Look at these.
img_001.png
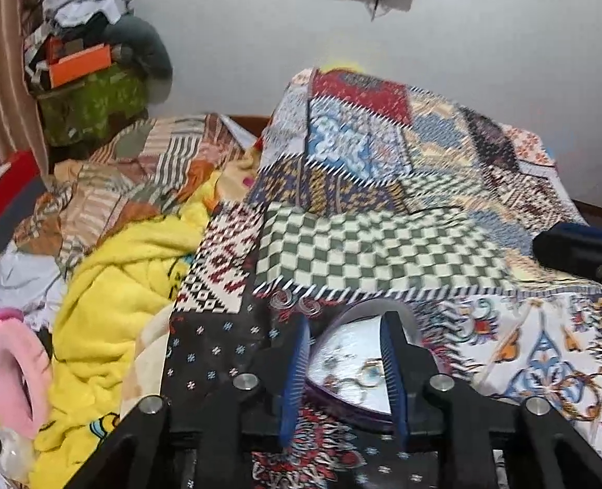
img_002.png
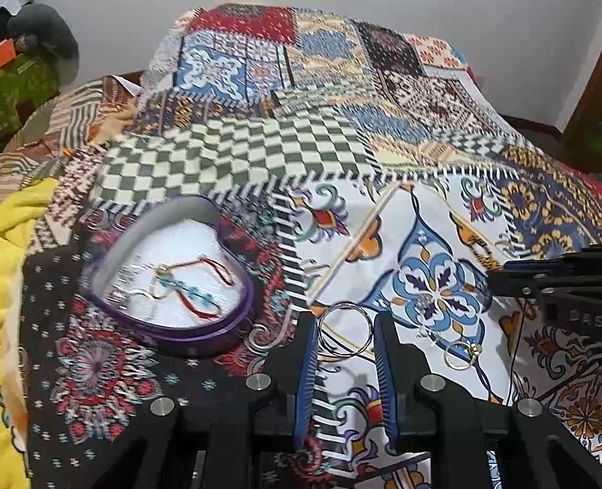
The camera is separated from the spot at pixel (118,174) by 9.6 inches.
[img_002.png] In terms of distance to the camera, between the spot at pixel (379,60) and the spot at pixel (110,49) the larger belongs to the spot at pixel (110,49).
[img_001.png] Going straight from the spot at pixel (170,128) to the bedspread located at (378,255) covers 33.7 inches.
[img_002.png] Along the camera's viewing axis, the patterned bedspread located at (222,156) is 10.6 inches out.
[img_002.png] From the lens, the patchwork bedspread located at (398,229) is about 8.9 inches away.
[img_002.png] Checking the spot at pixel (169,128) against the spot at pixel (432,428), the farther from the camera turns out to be the spot at pixel (169,128).
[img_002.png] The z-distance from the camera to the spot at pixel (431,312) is 7.8 inches.
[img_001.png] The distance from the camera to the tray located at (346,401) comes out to 7.1 inches.
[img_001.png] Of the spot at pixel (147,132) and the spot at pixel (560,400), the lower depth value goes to the spot at pixel (560,400).
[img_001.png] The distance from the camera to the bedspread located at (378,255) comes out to 11.9 inches.
